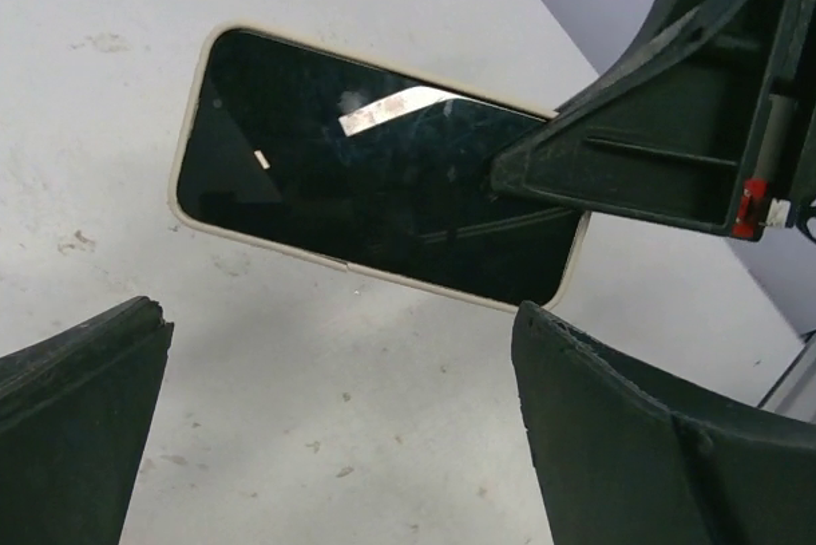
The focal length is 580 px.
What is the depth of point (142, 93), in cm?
40.5
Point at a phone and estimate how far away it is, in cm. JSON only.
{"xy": [335, 153], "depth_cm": 20.0}
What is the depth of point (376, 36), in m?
0.535
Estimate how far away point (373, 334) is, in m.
0.393
